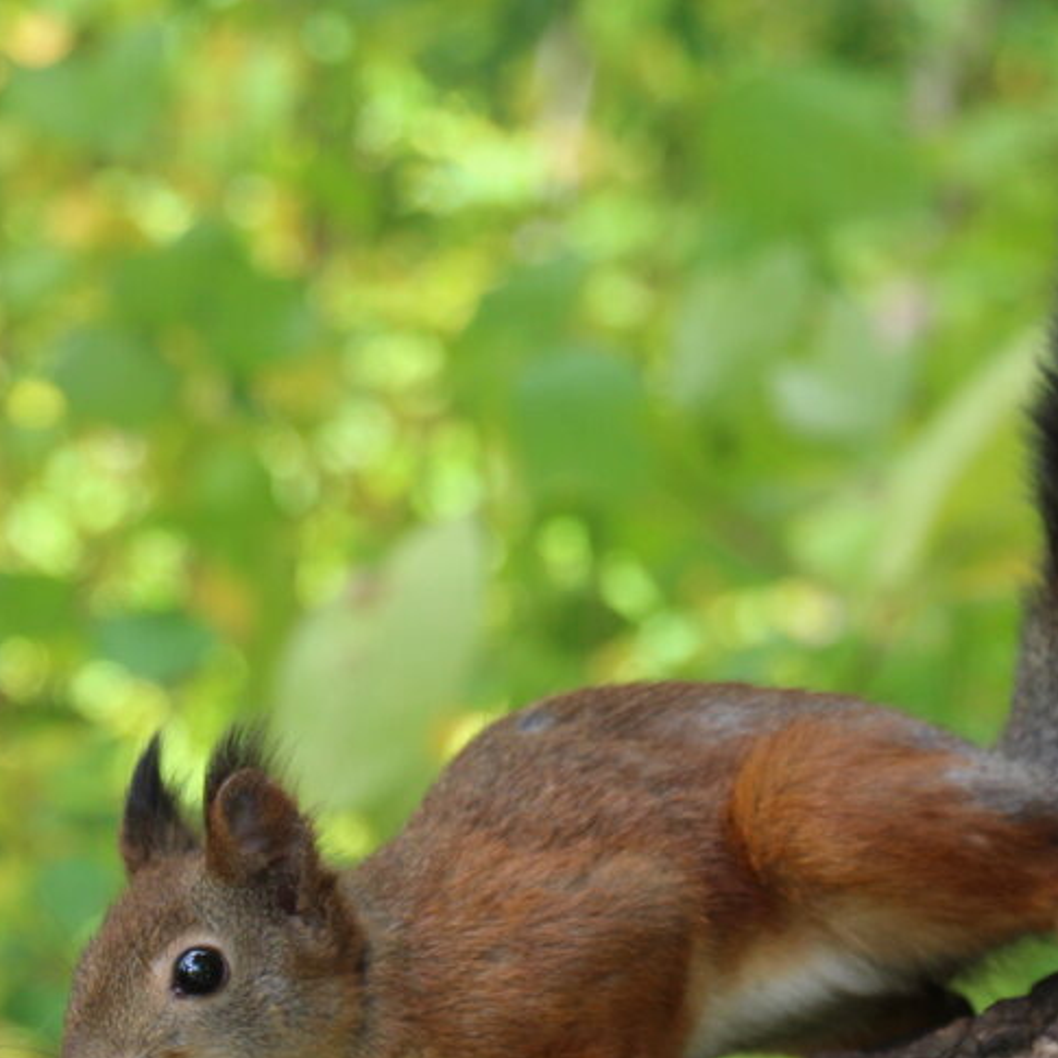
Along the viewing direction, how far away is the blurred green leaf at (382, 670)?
827 mm
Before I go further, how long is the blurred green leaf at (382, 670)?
80 mm
